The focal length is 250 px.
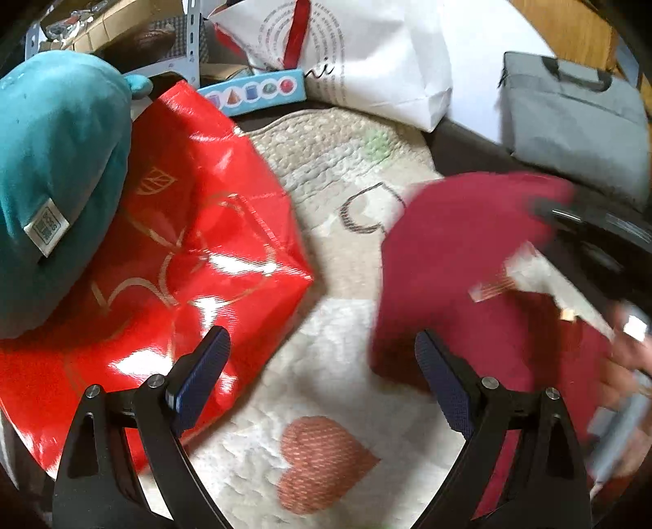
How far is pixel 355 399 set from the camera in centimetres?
20.5

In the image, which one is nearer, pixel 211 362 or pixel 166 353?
pixel 211 362

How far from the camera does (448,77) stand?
34.3 centimetres

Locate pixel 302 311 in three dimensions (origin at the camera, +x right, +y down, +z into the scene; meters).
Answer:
(-0.021, 0.042, 0.243)

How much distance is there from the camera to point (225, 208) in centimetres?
19.2

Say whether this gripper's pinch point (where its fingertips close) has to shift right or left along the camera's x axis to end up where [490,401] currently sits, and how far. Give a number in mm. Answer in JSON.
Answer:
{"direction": "right", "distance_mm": 54}

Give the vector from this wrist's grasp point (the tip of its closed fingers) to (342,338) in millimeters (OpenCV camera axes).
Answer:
(18, 34, 105)

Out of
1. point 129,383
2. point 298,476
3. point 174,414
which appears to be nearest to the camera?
point 174,414

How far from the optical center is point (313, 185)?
1.145 ft

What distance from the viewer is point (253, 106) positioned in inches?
11.96

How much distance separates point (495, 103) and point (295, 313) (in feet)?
1.993

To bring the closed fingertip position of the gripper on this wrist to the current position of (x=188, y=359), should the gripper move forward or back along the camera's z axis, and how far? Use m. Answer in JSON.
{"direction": "back", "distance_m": 0.049}

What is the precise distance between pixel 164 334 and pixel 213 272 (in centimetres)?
6.8

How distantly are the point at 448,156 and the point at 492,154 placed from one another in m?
0.098

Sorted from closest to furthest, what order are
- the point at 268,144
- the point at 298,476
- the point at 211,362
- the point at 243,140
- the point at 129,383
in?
1. the point at 211,362
2. the point at 129,383
3. the point at 298,476
4. the point at 243,140
5. the point at 268,144

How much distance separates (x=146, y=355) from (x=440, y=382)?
190 millimetres

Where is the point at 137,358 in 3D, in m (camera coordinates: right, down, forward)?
(-0.140, 0.068, 0.142)

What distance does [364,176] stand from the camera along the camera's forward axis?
38.9 centimetres

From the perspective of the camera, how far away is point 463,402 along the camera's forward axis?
6.4 cm

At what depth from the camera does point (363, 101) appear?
365 mm

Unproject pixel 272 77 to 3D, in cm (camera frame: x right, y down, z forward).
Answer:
(-7.6, -28.1, 28.4)

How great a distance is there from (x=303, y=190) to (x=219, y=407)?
0.286 meters

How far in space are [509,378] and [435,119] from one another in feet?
1.484

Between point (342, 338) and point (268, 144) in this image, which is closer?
point (342, 338)

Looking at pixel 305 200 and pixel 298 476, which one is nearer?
pixel 298 476

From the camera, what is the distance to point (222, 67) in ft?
1.437

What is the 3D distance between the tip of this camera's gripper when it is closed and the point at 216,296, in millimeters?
100
